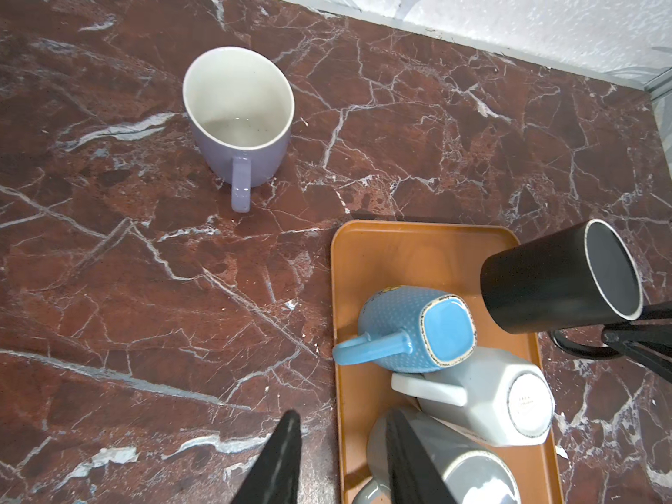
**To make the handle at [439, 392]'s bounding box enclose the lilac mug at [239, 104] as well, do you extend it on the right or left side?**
left

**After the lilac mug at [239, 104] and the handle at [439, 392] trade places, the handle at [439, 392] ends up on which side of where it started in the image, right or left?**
left

